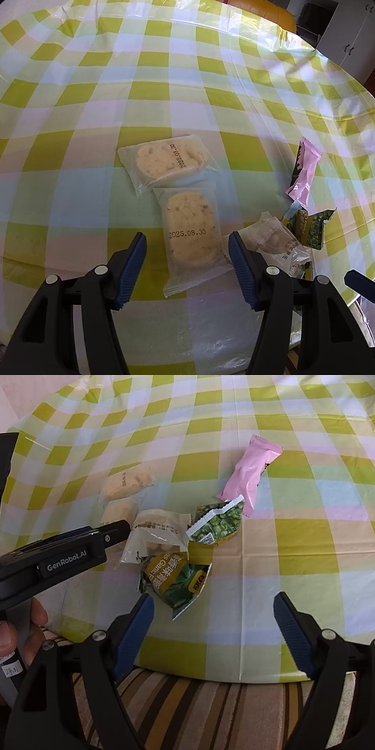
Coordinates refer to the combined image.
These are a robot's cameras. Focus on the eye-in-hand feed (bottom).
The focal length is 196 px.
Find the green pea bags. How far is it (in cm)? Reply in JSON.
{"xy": [173, 577], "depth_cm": 15.0}
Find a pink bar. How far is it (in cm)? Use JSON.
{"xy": [250, 476], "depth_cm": 17.9}
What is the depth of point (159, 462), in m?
0.245
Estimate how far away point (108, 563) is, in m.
0.184
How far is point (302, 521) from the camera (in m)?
0.174
